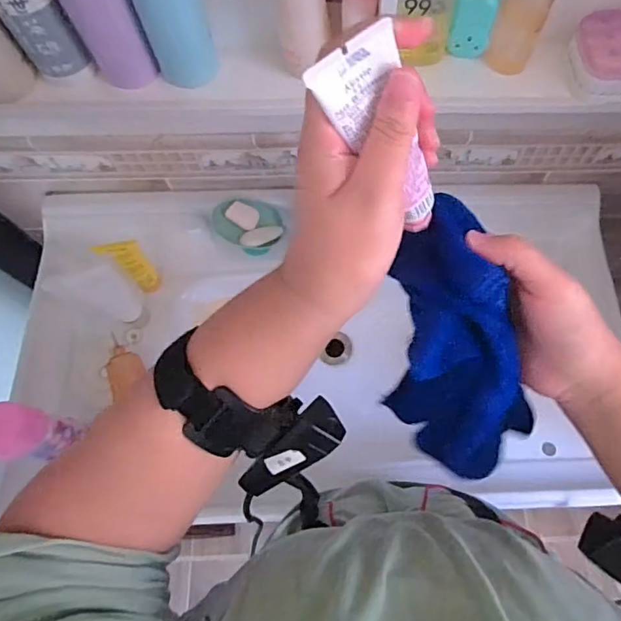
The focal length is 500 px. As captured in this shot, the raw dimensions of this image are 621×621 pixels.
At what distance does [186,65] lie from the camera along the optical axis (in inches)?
19.83

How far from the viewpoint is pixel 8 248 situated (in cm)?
87.2

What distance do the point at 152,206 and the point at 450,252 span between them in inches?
28.43

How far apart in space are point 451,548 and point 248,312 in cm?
18.9

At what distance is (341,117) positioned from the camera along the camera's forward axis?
22.7 centimetres

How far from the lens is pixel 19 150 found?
28.07 inches

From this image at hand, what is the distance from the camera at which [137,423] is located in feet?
1.085

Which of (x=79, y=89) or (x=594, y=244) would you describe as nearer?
(x=79, y=89)

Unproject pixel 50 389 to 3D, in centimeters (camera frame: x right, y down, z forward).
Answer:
(-36.5, 10.9, 77.8)

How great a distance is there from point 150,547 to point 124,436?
6.8 cm

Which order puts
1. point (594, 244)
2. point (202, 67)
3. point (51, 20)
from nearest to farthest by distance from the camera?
point (51, 20)
point (202, 67)
point (594, 244)

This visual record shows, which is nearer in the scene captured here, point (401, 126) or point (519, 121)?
point (401, 126)

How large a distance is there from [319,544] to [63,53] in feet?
1.539

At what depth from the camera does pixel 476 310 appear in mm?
297

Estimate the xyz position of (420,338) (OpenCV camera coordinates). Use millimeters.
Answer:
(74, 18, 323)

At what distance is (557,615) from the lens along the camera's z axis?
0.268 m

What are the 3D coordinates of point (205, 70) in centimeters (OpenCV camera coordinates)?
(-10.4, -24.7, 51.8)

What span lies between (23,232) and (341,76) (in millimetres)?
839

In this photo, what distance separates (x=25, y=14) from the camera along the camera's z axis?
0.432 meters

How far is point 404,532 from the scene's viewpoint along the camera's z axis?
32.7cm

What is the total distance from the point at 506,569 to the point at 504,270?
17.7 cm

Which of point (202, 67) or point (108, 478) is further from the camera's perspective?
point (202, 67)

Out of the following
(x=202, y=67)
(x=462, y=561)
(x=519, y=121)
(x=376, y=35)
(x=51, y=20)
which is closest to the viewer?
(x=376, y=35)
